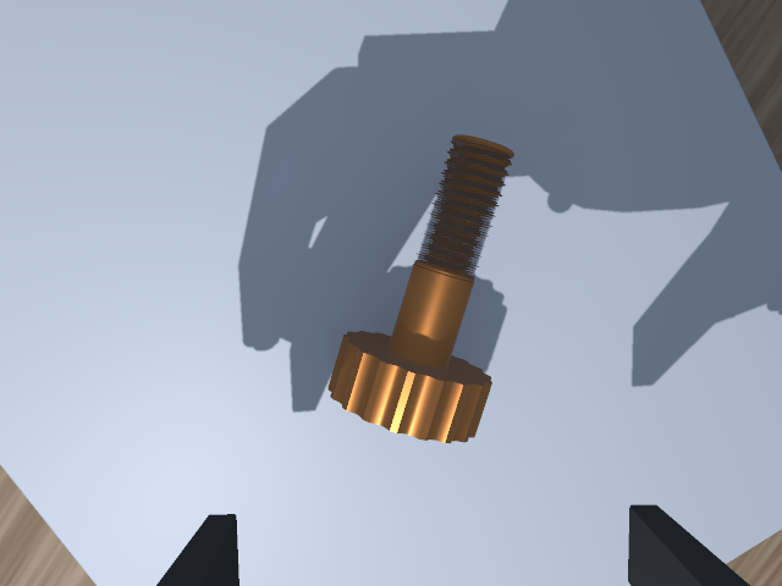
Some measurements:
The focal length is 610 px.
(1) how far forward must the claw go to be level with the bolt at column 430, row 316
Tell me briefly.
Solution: 2.2 centimetres from the fingertips.
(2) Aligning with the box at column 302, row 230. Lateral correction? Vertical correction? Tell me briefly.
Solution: 3.2 centimetres left and 6.5 centimetres up, then it's aligned.
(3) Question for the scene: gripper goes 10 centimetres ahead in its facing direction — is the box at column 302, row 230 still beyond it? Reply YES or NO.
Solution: NO.
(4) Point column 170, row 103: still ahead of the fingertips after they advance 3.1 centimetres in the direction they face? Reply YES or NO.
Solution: YES.
